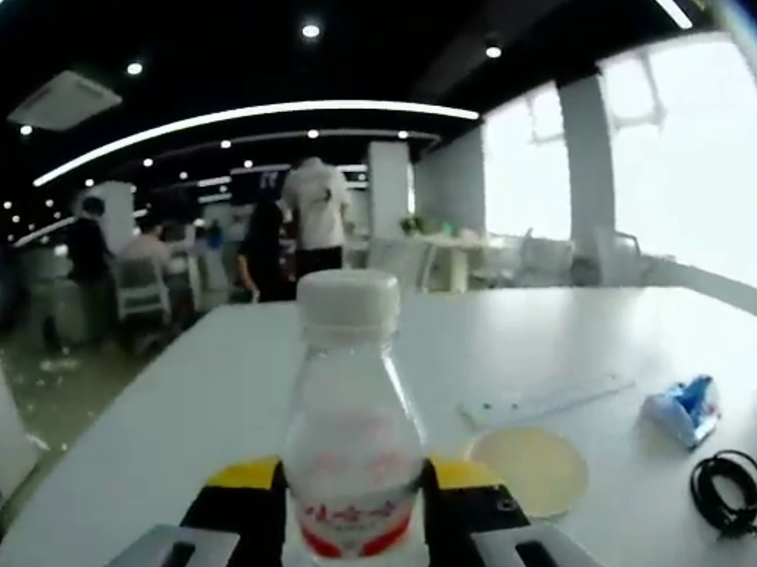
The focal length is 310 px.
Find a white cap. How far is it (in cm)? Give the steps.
Position in the image: (349, 306)
Edges: (300, 311), (399, 300)
Span in pixels = √((399 − 300)² + (311 − 300)²) = 100 px
Real span ≈ 3.0 cm
Depth = focal length × real span ÷ span in pixels = 310 × 3.0 ÷ 100 = 9.3 cm
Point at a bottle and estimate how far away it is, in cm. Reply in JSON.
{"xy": [353, 453], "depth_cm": 8.7}
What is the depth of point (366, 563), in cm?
9.9
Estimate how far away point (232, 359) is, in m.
0.470
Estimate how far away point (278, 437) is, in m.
0.283
